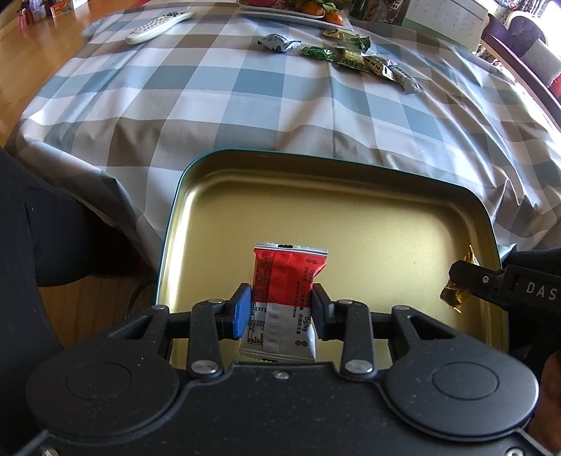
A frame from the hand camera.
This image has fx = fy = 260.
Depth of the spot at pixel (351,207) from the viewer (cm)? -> 23.1
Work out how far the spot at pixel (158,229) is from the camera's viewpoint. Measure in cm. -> 22.0
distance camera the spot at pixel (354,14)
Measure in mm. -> 498
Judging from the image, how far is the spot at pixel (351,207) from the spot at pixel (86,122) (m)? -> 0.330
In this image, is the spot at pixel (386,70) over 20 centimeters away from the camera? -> Yes.
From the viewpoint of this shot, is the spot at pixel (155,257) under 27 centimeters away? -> Yes.
